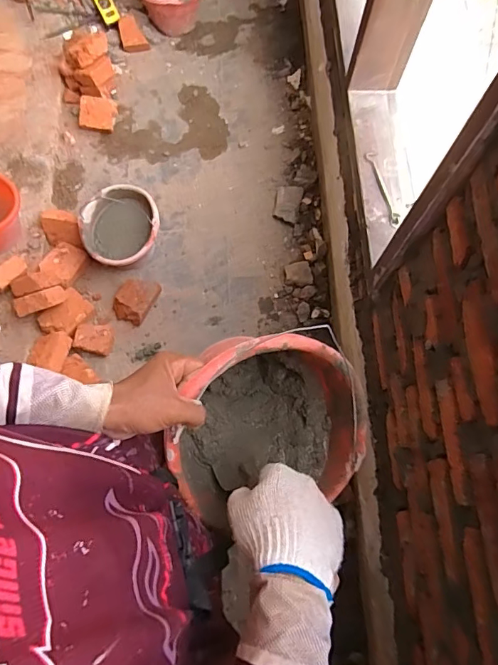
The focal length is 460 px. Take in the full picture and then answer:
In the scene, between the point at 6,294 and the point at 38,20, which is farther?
the point at 38,20

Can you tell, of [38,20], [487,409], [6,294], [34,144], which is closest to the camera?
[487,409]

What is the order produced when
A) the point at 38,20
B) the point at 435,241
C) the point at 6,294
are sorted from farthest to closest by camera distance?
the point at 38,20 → the point at 6,294 → the point at 435,241

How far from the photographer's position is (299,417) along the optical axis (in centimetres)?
60.3

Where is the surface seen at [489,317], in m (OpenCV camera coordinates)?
(0.304, -0.019, 0.583)

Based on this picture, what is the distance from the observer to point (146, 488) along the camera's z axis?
1.196 feet

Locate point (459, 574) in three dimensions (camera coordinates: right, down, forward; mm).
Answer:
(323, 370, 705)

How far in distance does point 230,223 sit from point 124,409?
1.297 meters

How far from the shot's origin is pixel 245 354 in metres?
0.482

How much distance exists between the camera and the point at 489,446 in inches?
23.45

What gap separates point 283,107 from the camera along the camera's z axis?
1833 mm

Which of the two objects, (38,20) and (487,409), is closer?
(487,409)

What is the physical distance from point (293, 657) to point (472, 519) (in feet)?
1.590

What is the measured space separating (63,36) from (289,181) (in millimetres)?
1147

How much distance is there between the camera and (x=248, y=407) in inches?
24.69

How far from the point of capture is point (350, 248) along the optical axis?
4.202ft

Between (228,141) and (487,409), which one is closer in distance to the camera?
(487,409)

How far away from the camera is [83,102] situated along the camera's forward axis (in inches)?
69.07

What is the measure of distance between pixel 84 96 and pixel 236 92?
59.5 centimetres

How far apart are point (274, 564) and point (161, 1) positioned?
6.930ft

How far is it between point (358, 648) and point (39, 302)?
51.67 inches

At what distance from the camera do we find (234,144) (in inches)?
69.44

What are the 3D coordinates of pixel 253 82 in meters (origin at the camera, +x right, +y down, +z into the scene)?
(0.019, -1.027, 1.888)
